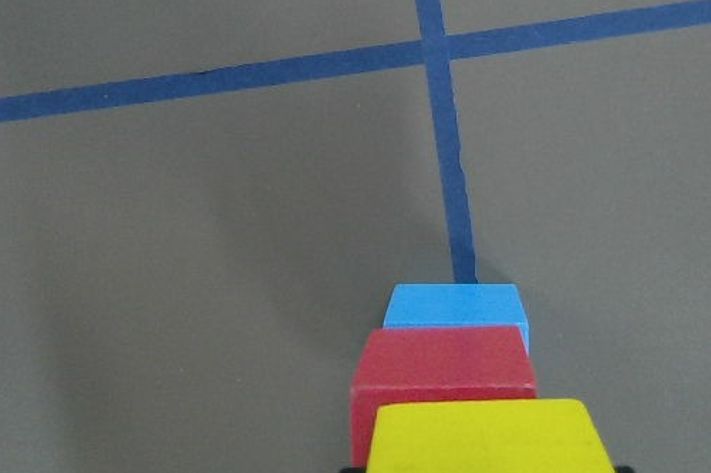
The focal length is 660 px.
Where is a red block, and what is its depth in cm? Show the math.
Location: (413, 364)
Opposite edges: (351, 405), (521, 337)
Size in pixels = sqrt((521 - 351)^2 + (405 - 337)^2) = 183 px
Real size ≈ 5.7 cm
Distance from the camera = focal length * real size / size in pixels = 660 * 5.7 / 183 = 20.6 cm
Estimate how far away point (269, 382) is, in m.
0.279
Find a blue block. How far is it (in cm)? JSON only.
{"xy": [418, 304], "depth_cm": 24.7}
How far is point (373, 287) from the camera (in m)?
0.276
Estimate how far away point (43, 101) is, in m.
0.273
